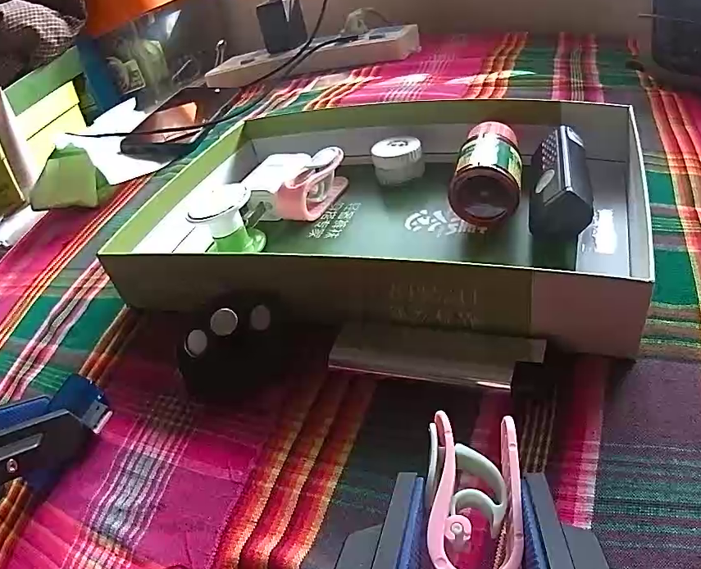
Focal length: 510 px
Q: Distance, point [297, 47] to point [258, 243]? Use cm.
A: ~40.5 cm
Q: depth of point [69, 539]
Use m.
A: ~0.155 m
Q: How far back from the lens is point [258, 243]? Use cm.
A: ~25.3 cm
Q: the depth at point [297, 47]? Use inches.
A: ~22.0 in
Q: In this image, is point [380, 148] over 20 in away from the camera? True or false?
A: false
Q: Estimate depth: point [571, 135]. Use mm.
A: ~222 mm
